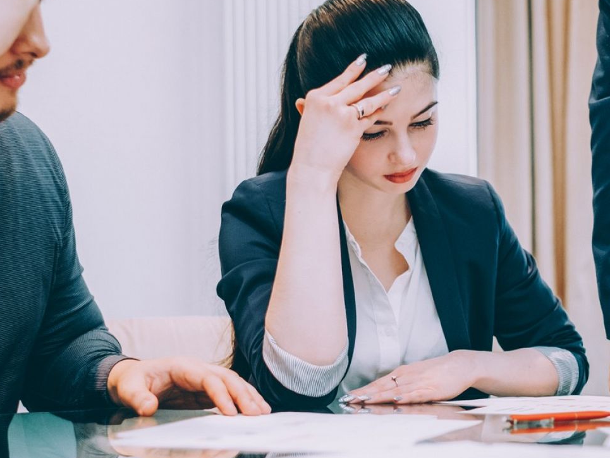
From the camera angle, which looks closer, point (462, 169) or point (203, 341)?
point (203, 341)

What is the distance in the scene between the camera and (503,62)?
313 cm

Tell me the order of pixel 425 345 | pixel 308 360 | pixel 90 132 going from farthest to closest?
pixel 90 132 > pixel 425 345 > pixel 308 360

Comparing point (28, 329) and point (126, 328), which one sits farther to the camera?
point (126, 328)

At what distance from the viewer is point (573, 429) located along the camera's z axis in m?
0.70

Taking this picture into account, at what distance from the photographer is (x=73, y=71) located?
2.78m

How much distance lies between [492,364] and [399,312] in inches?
10.5

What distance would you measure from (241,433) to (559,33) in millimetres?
2600

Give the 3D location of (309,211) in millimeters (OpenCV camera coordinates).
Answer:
(7, -27, 1264)

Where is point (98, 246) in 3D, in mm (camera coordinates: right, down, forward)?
(-691, 58, 2839)

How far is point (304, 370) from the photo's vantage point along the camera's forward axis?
1169mm

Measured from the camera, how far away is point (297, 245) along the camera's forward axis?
48.8 inches

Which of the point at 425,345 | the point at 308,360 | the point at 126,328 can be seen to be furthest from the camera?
the point at 126,328

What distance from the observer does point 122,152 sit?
2900 millimetres

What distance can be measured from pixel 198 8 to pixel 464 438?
2659 mm

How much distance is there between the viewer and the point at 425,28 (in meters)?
1.51

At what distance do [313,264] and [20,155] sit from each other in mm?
483

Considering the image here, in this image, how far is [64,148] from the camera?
277cm

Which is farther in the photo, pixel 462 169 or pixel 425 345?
pixel 462 169

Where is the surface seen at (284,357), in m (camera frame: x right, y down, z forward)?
(-0.03, 0.18, 1.17)

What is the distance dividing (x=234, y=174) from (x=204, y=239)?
261 mm

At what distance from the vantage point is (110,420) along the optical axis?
3.06 ft

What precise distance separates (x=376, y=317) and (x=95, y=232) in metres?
1.62
